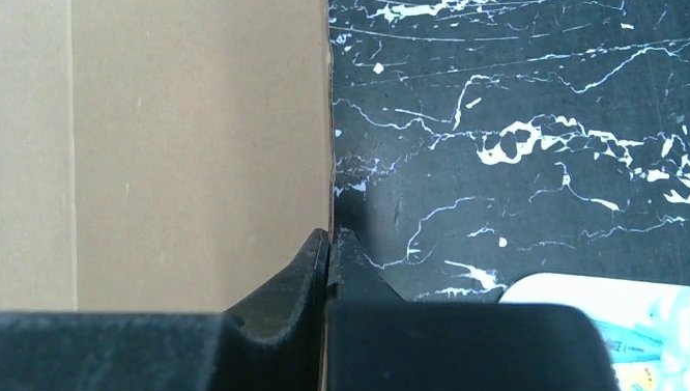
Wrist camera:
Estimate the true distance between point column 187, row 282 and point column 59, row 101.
Somewhere around 14.1 cm.
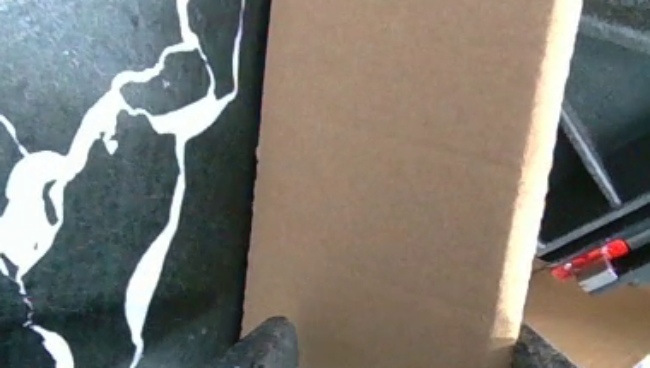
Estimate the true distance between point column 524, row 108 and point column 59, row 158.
Somewhere around 7.6 cm.
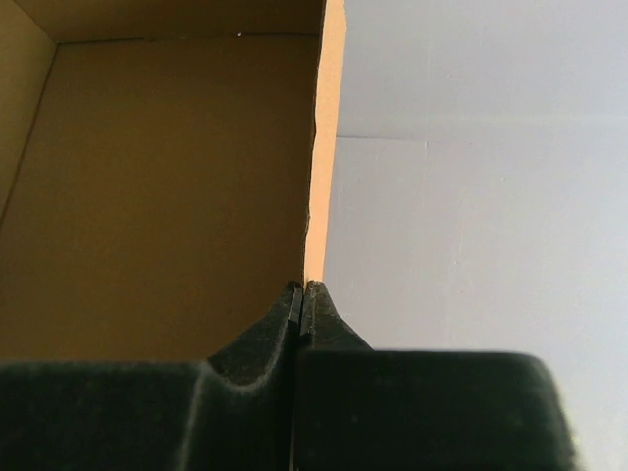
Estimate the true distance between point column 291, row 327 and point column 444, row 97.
Somewhere around 55.1 cm.
